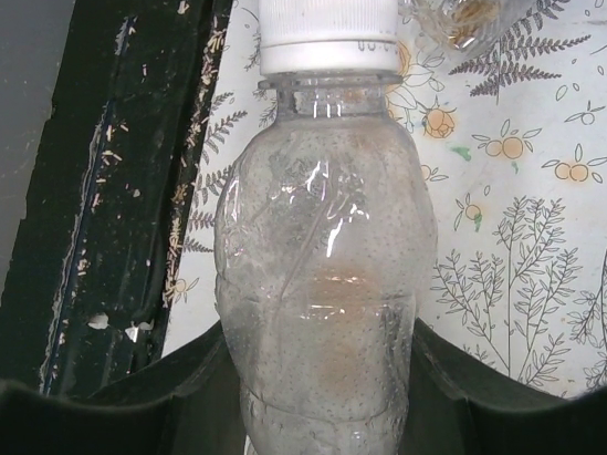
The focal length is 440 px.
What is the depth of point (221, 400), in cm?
9.2
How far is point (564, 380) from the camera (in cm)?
21.4
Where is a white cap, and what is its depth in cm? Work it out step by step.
Position in the image: (318, 27)
Edges: (261, 29), (396, 27)
Size in pixels = sqrt((396 - 261)**2 + (29 - 27)**2) = 135 px
Physical size ~ 2.7 cm
Distance = focal length * physical size / size in pixels = 440 * 2.7 / 135 = 8.8 cm
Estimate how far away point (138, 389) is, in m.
0.075
